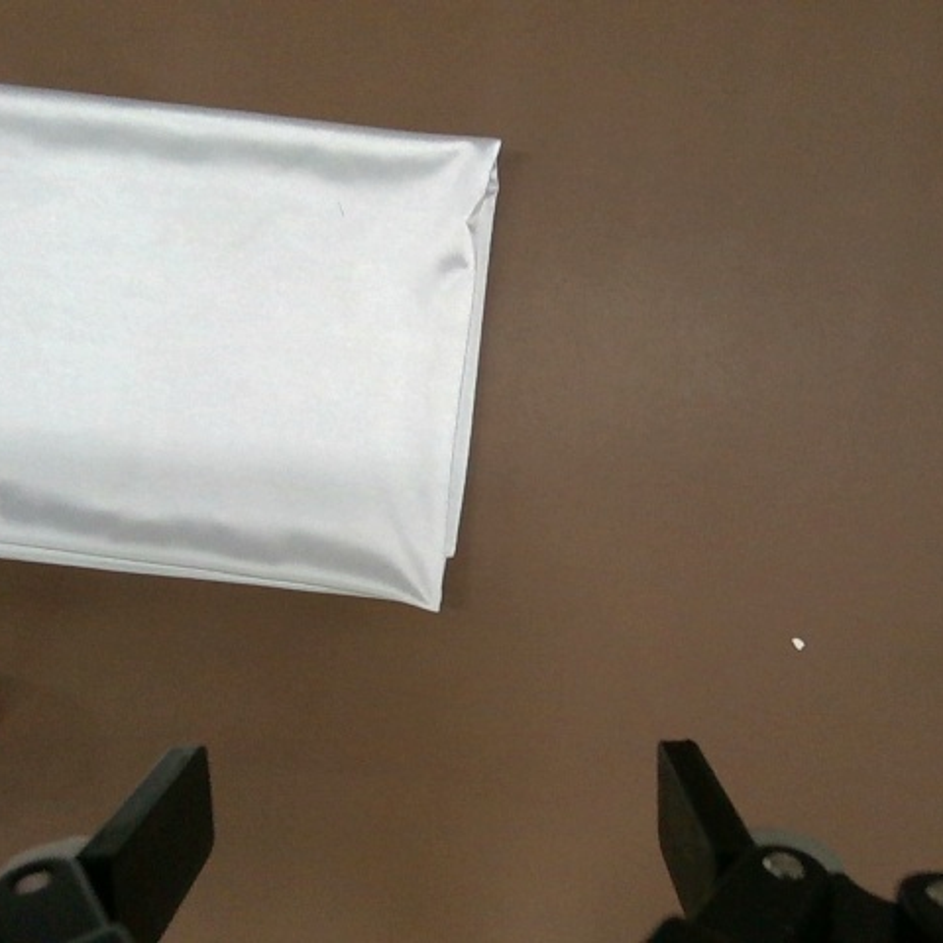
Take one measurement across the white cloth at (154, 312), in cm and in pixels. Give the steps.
Real span ~ 34.6 cm
Edge pixels: (125, 569), (178, 107)
Span in the image = sqrt((178 - 125)**2 + (569 - 107)**2) = 465 px
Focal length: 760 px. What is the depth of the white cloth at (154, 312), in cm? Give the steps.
Depth = focal length * real span / span in the image = 760 * 34.6 / 465 = 56.6 cm
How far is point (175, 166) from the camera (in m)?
0.559
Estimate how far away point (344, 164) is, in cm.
55.6
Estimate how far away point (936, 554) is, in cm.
59.1
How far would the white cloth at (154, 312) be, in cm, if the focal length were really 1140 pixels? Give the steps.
Depth = focal length * real span / span in the image = 1140 * 34.6 / 465 = 84.8 cm
